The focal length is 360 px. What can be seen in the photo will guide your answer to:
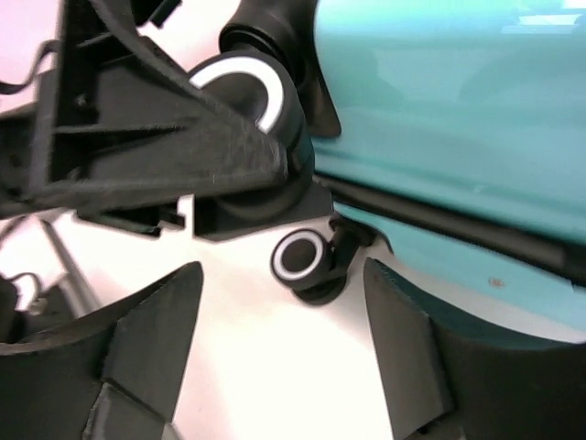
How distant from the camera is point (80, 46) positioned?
5.30 inches

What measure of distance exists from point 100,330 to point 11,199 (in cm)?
13.5

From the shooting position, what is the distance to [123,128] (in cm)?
12.6

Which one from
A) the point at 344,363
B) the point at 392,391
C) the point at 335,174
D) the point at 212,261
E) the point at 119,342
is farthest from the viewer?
the point at 212,261

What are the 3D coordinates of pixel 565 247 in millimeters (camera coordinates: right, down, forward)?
(127, 11, 168)

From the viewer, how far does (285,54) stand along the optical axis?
0.553 feet

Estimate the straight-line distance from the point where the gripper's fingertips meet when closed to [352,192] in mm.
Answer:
101

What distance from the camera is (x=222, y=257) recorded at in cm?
39.2

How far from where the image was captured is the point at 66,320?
404 millimetres

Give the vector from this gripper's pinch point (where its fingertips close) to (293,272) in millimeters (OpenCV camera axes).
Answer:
(4, 23, 155)

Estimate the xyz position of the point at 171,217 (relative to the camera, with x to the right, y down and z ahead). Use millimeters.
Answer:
(-63, -3, 186)

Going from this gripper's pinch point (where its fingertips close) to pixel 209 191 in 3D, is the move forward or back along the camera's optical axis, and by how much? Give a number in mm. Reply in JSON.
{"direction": "back", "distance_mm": 29}

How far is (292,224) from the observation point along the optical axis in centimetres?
17.1

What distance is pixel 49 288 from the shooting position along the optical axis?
45.1cm

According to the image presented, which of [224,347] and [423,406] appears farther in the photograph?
[224,347]

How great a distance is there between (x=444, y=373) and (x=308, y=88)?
15.0 centimetres

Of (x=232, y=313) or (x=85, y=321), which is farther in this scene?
(x=232, y=313)

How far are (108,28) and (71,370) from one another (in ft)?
0.406

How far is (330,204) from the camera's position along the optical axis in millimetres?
165

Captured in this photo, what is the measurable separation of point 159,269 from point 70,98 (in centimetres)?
31.2

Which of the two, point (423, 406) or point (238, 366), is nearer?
point (423, 406)

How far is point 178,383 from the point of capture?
12.0cm

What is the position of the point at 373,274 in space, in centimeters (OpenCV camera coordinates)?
(3.0, 2.0, 13.7)

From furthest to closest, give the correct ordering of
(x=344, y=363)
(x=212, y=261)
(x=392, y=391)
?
(x=212, y=261) > (x=344, y=363) > (x=392, y=391)

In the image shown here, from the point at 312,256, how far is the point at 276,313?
0.070 meters

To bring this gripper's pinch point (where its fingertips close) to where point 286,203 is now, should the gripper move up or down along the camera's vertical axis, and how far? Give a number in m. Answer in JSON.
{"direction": "up", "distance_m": 0.027}

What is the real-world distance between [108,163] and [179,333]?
6.5cm
